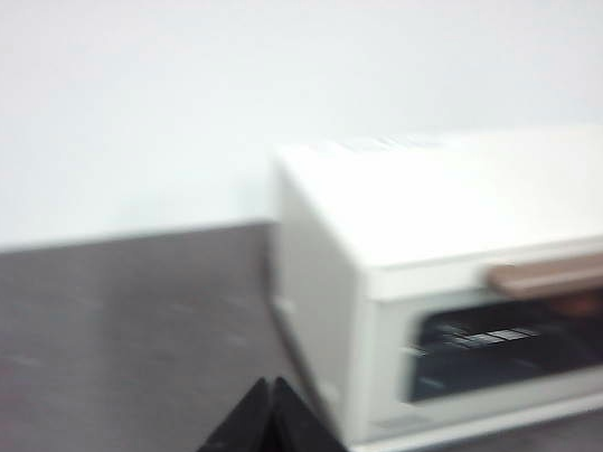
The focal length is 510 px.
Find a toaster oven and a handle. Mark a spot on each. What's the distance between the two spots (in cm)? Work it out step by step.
Toaster oven: pixel (449, 263), depth ≈ 31.5 cm
Handle: pixel (544, 279), depth ≈ 30.9 cm
Difference across the image ≈ 5.6 cm
Depth difference = 31.5 - 30.9 = 0.6 cm
Total distance = √(difference across the image² + depth difference²) = √(5.6² + 0.6²) = 5.6 cm
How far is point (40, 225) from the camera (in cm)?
71.3
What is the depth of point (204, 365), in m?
0.52
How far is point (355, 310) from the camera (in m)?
0.33
